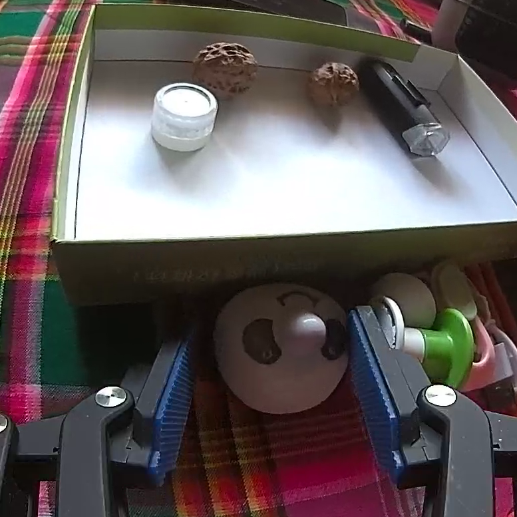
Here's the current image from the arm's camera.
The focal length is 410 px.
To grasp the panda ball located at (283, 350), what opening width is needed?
0.037 metres
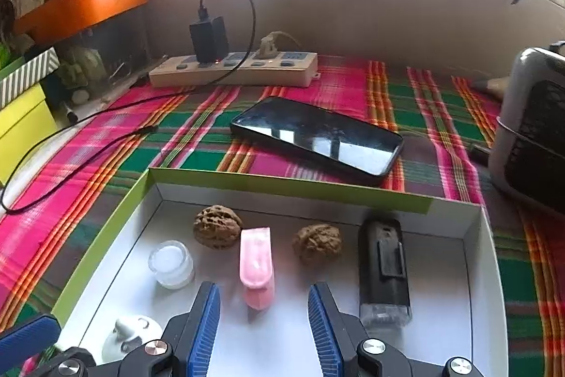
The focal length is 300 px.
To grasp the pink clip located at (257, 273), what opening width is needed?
0.018 metres
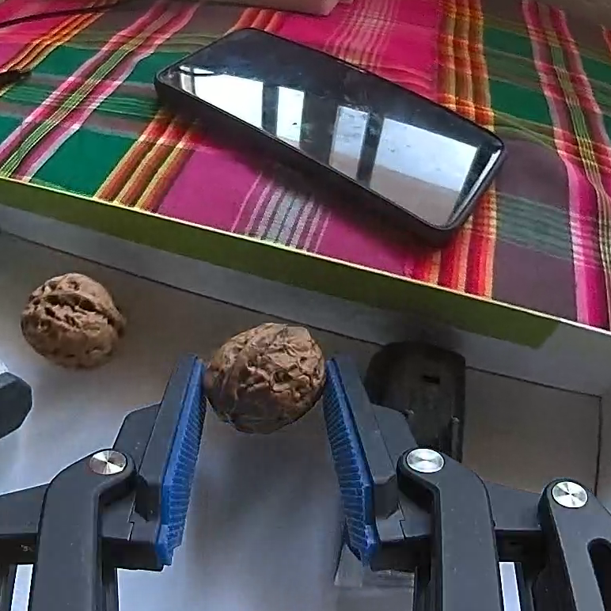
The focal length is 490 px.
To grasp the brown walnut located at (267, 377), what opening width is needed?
0.030 metres
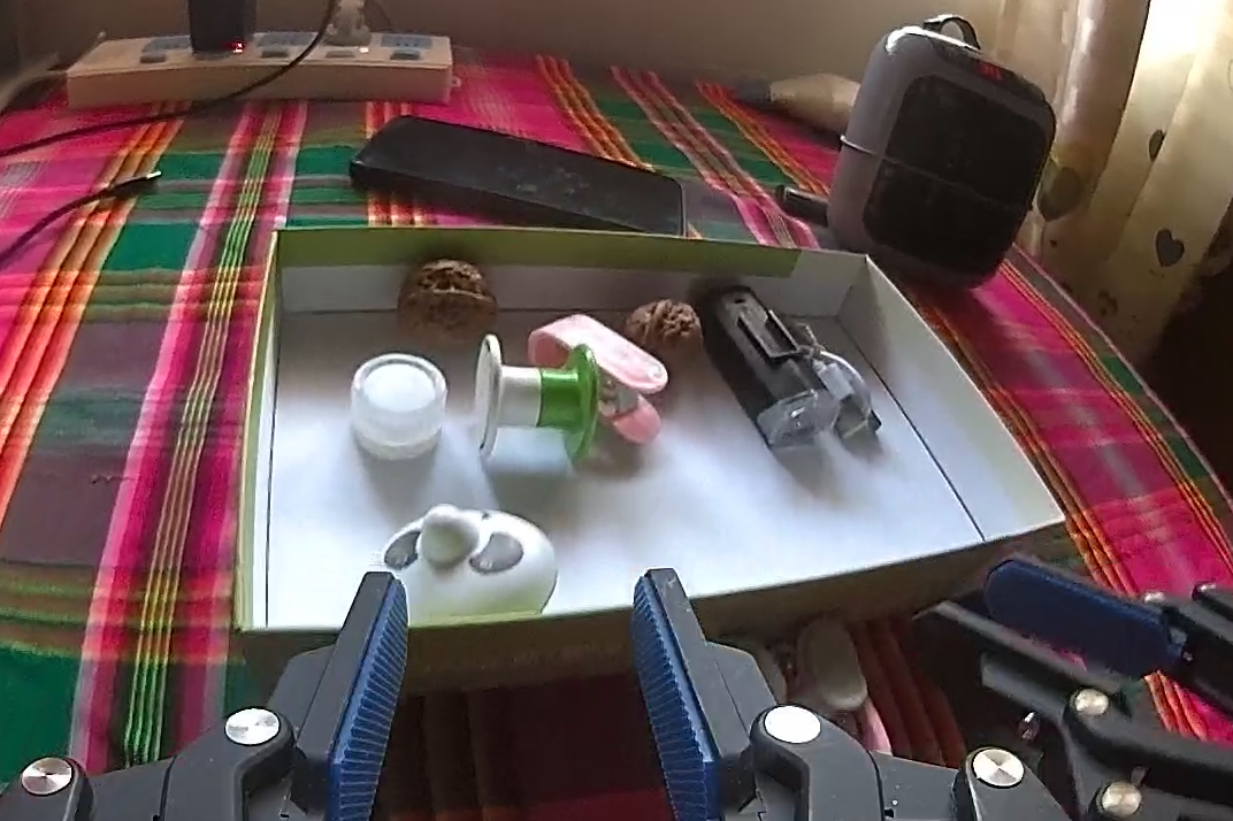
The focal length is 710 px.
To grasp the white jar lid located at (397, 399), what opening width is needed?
0.027 metres
